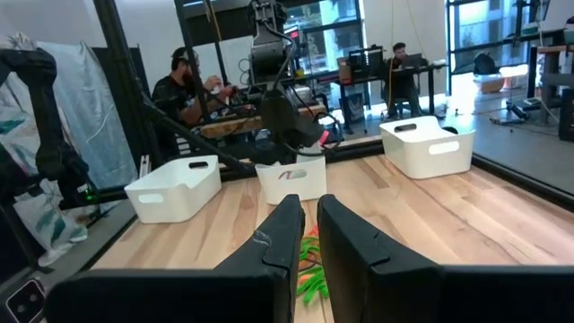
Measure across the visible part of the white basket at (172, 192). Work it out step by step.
Actual size ≈ 19.4 cm
Edges: (136, 212), (218, 170)
Apparent size = sqrt((218 - 136)^2 + (212 - 170)^2) = 92 px
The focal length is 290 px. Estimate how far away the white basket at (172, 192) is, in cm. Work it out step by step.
Depth = focal length * actual size / apparent size = 290 * 19.4 / 92 = 61.2 cm
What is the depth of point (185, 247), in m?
0.49
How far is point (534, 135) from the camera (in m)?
2.71
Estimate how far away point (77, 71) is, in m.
2.19
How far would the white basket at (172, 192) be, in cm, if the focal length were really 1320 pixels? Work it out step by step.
Depth = focal length * actual size / apparent size = 1320 * 19.4 / 92 = 278.3 cm
